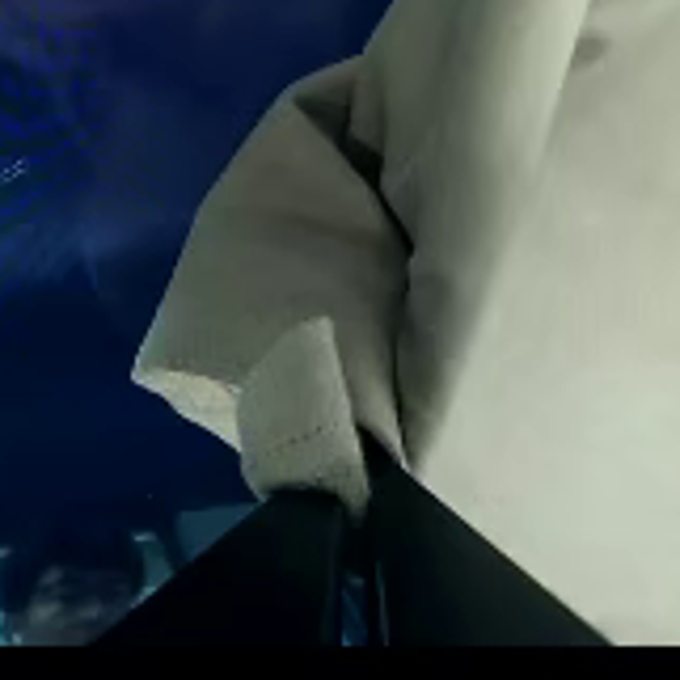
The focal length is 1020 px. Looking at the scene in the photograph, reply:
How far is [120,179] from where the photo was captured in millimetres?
234

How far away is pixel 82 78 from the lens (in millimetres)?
220

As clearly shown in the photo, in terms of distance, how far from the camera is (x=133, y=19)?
0.715 feet

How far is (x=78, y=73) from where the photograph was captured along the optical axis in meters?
0.219

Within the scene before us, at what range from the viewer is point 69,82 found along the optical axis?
21.9 centimetres

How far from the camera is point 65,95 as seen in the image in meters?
0.220

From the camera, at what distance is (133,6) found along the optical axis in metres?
0.217
